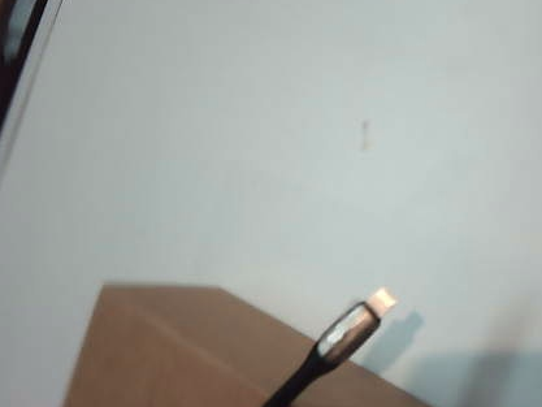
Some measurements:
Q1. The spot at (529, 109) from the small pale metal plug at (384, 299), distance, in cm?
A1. Around 10.0 cm.

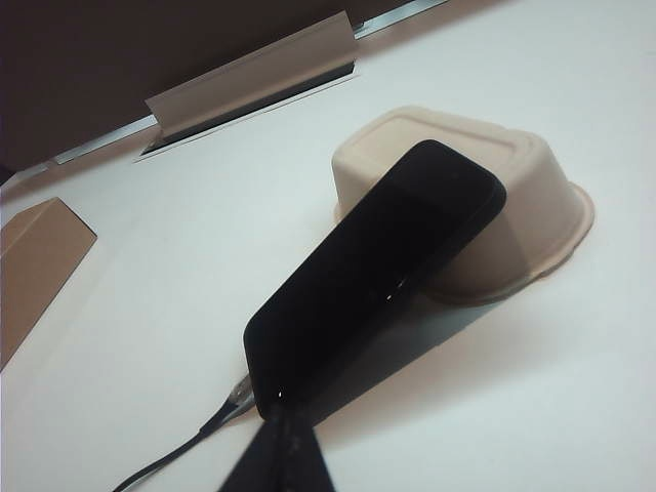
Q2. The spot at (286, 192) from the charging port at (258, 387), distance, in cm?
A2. Around 23.9 cm.

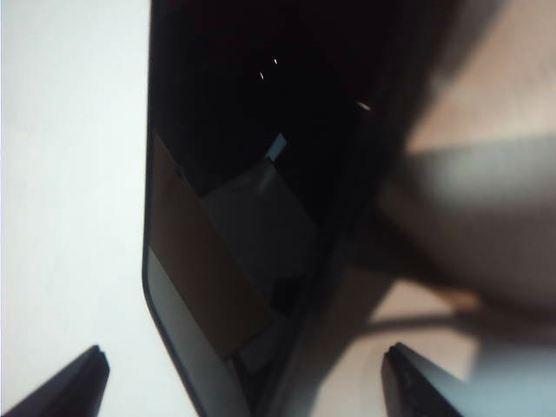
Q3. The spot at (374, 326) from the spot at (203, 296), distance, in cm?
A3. Around 7.2 cm.

